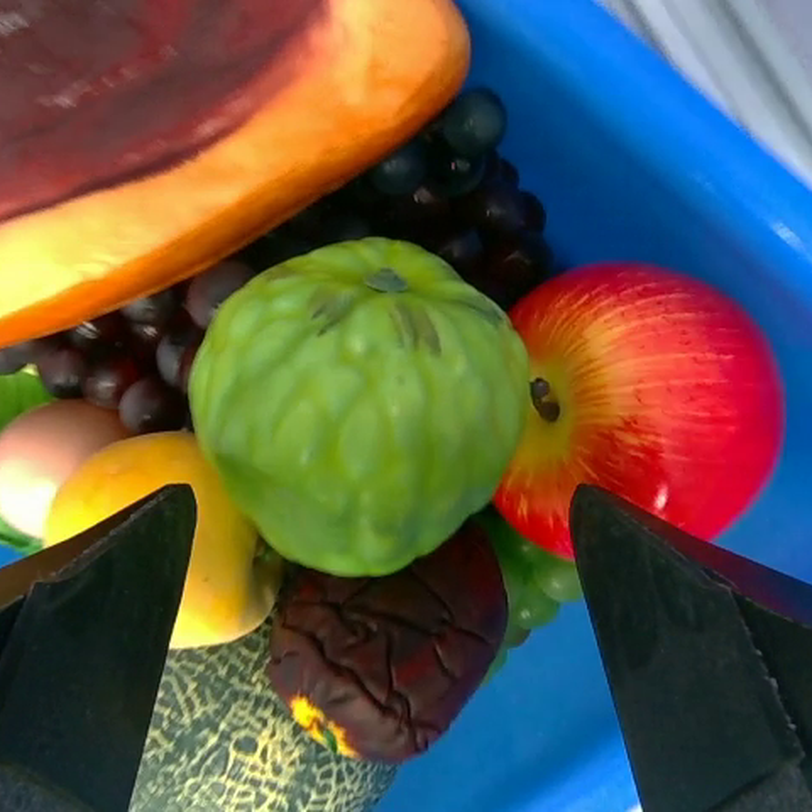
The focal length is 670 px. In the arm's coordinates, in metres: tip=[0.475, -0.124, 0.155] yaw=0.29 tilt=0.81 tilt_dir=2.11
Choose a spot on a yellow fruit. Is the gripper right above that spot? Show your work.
Yellow fruit: at (232, 582)
Spot straight below the gripper: (379, 499)
Error right in the image ≈ -0.041 m
Error up in the image ≈ -0.025 m
Image right, in the arm's axes = (cos(yaw), sin(yaw)) = (cos(0.29), sin(0.29)) = (0.958, 0.286)
Image up, in the arm's axes = (-sin(yaw), cos(yaw)) = (-0.286, 0.958)
Move = error right × image right + error up × image up = -0.041 × (0.958, 0.286) + (-0.025) × (-0.286, 0.958) = (-0.032, -0.036) m
New position = tip + move = (0.475, -0.124) + (-0.032, -0.036) = (0.443, -0.160) m
Length of the move = √((-0.032)² + (-0.036)²) = 0.048 m
Lined up (within 0.02 m)? 0.048 ≥ 0.02, so no
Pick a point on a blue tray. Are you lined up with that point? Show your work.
Blue tray: at (641, 173)
Spot straight below the gripper: (379, 499)
Error right in the image ≈ 0.056 m
Error up in the image ≈ 0.074 m
Image right, in the arm's axes = (cos(yaw), sin(yaw)) = (cos(0.29), sin(0.29)) = (0.958, 0.286)
Image up, in the arm's axes = (-sin(yaw), cos(yaw)) = (-0.286, 0.958)
Move = error right × image right + error up × image up = 0.056 × (0.958, 0.286) + 0.074 × (-0.286, 0.958) = (0.032, 0.087) m
New position = tip + move = (0.475, -0.124) + (0.032, 0.087) = (0.507, -0.037) m
Length of the move = √(0.032² + 0.087²) = 0.093 m
Lined up (within 0.02 m)? 0.093 ≥ 0.02, so no
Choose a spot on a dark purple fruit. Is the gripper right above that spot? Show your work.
Dark purple fruit: at (63, 367)
Spot straight below the gripper: (379, 499)
Error right in the image ≈ -0.121 m
Error up in the image ≈ 0.029 m
Image right, in the arm's axes = (cos(yaw), sin(yaw)) = (cos(0.29), sin(0.29)) = (0.958, 0.286)
Image up, in the arm's axes = (-sin(yaw), cos(yaw)) = (-0.286, 0.958)
Move = error right × image right + error up × image up = -0.121 × (0.958, 0.286) + 0.029 × (-0.286, 0.958) = (-0.124, -0.007) m
New position = tip + move = (0.475, -0.124) + (-0.124, -0.007) = (0.351, -0.131) m
Length of the move = √((-0.124)² + (-0.007)²) = 0.124 m
Lined up (within 0.02 m)? 0.124 ≥ 0.02, so no
